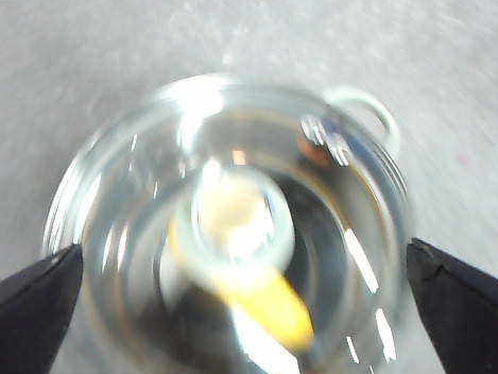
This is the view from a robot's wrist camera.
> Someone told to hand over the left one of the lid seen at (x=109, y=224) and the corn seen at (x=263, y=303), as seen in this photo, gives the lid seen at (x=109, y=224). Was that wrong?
No.
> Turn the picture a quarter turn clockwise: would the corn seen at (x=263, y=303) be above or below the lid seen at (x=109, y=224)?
Below.
